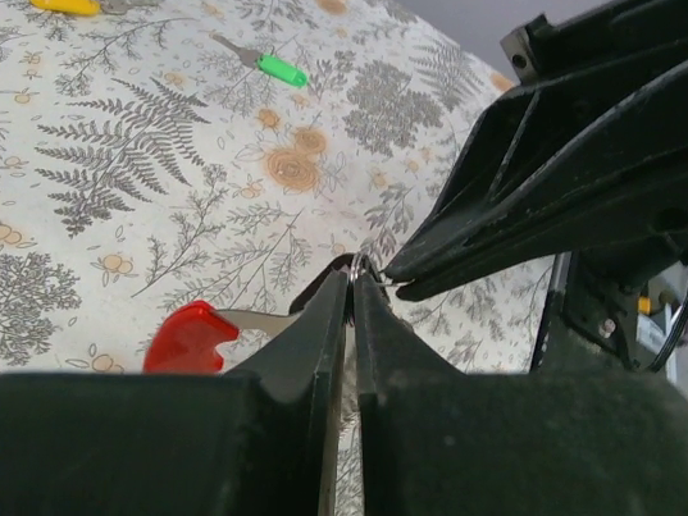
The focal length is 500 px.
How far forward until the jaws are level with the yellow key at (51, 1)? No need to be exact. 30 centimeters.
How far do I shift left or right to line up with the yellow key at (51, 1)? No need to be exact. Left 24 centimeters.
